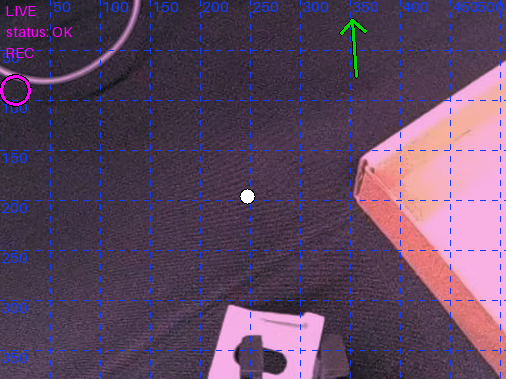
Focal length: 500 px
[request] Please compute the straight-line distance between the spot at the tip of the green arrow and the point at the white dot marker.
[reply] about 118 millimeters
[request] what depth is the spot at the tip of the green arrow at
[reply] about 271 millimeters
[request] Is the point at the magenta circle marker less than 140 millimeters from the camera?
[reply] no
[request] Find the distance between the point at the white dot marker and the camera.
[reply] about 234 millimeters
